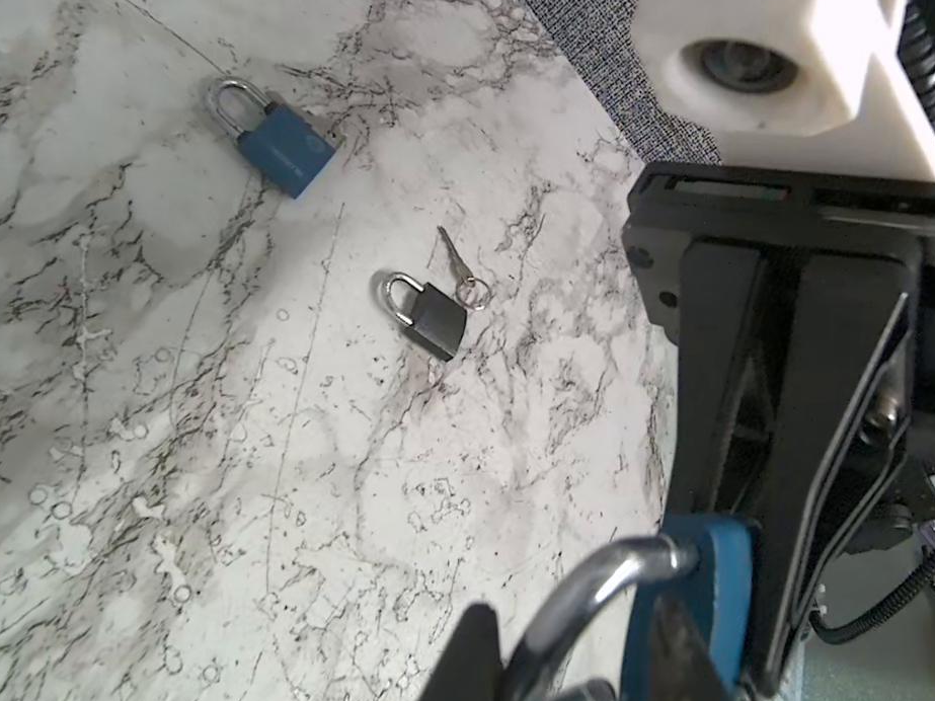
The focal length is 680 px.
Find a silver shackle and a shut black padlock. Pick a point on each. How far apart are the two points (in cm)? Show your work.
Silver shackle: pixel (580, 606), depth ≈ 8.8 cm
Shut black padlock: pixel (432, 312), depth ≈ 36.2 cm
Offset in the image plane ≈ 7.6 cm
Depth offset = 36.2 − 8.8 = 27.4 cm
Distance = √(offset in the image plane² + depth offset²) = √(7.6² + 27.4²) = 28.4 cm
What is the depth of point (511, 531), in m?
0.352
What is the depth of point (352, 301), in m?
0.340
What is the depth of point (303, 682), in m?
0.252
